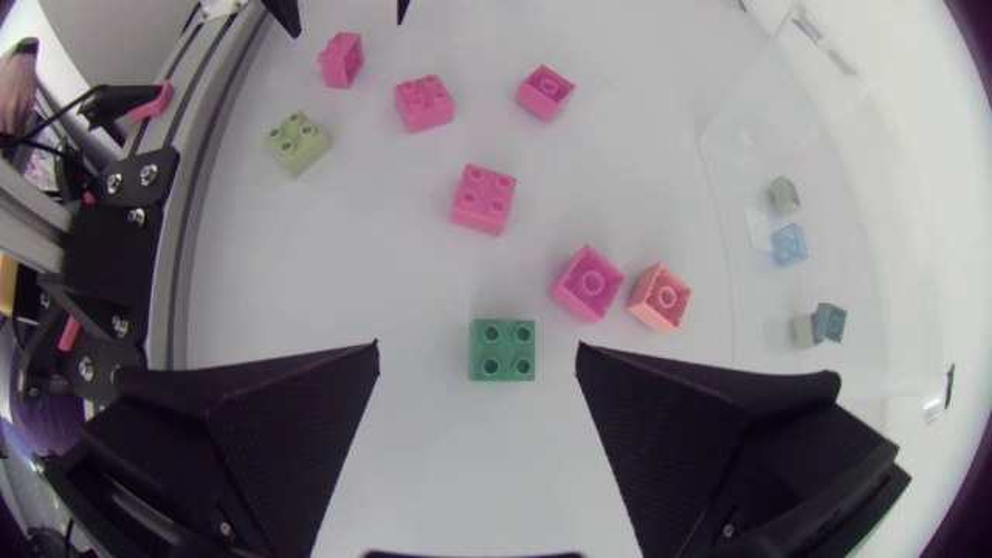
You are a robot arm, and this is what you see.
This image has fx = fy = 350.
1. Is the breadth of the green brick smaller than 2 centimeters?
no
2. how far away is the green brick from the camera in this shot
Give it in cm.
~17.2 centimeters
